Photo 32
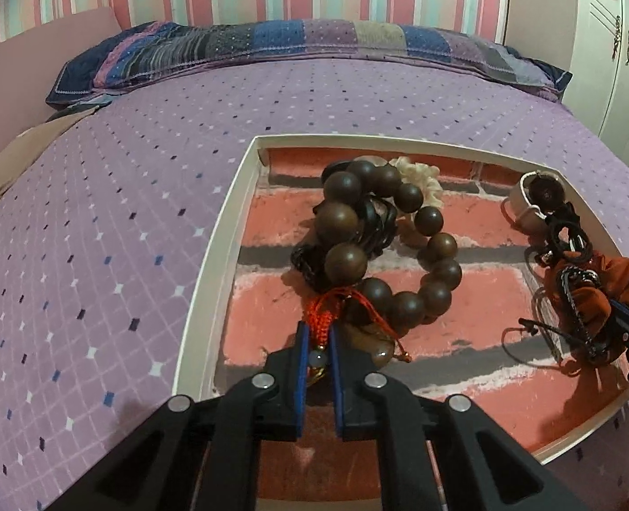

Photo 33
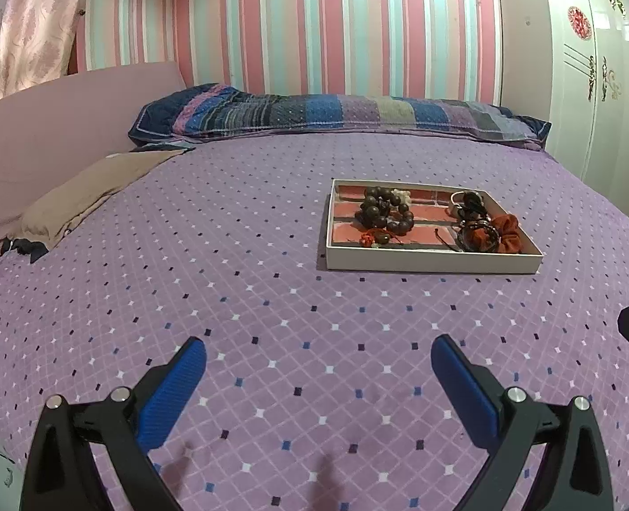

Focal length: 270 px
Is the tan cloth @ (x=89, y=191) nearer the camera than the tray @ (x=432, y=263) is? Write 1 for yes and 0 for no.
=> 0
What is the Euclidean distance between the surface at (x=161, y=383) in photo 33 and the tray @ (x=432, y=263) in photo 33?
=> ~32.9 centimeters.
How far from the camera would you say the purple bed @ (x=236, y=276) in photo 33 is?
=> ~34.6 centimeters.
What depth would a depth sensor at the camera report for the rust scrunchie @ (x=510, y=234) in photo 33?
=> ~35.0 centimeters.
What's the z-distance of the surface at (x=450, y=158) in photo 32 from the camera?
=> ~21.9 centimeters.
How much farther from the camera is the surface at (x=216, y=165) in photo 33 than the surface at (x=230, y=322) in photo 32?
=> 65.0 centimeters.
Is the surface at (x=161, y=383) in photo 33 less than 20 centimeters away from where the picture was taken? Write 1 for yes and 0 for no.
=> 1
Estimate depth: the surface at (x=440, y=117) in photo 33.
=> ~104.8 centimeters.
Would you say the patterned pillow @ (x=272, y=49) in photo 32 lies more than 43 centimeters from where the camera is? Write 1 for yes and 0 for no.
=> 1
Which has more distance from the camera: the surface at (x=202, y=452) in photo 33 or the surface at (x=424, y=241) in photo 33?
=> The surface at (x=424, y=241) in photo 33.
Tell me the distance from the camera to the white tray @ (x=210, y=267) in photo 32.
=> ~12.6 centimeters.
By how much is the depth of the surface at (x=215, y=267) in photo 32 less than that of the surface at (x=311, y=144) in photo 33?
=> 79.6 centimeters.
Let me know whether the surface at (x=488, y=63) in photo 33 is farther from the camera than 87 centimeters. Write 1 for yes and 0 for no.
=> 1
